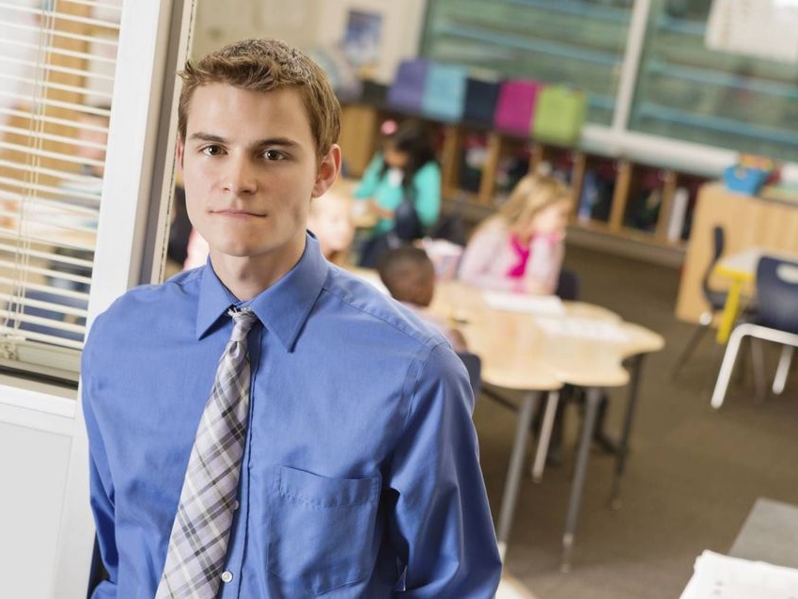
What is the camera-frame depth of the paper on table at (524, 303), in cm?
510.5
